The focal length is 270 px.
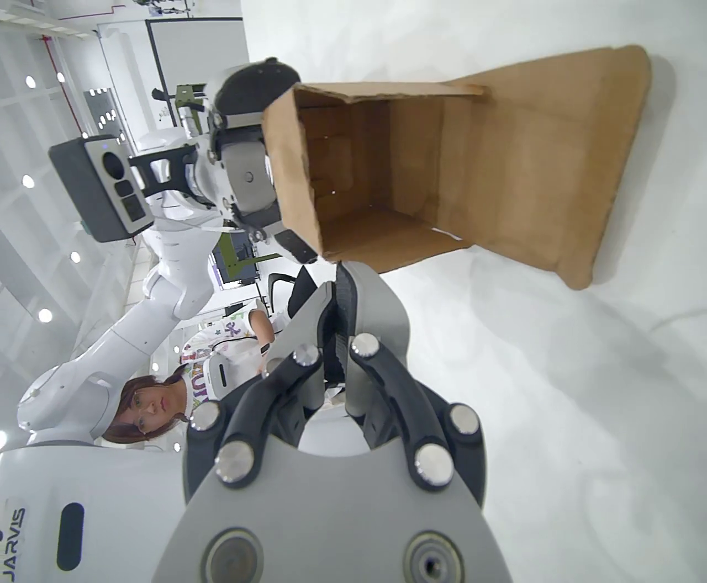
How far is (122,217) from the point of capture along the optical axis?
0.17 metres

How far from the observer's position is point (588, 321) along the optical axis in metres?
0.10

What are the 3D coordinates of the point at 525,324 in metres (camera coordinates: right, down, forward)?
(0.091, 0.025, 0.129)

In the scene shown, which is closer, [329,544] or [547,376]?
[329,544]

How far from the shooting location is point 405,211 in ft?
0.60

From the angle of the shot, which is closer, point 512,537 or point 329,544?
point 329,544

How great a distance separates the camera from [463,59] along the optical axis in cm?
11.7

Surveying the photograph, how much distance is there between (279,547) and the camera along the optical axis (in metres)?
0.04

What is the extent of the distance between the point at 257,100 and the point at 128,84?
710.0 centimetres

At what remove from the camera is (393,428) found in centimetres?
6.8

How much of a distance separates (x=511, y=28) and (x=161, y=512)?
544 millimetres

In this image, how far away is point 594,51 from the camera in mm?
73

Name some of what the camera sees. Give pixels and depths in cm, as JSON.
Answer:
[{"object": "carton", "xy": [442, 164], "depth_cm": 14.5}]

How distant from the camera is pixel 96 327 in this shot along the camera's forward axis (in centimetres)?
468.8

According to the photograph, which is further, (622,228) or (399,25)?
(399,25)

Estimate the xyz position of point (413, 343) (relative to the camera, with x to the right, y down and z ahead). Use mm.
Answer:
(63, 64, 248)

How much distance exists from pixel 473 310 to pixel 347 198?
4.53 inches

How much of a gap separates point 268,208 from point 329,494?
0.22 meters
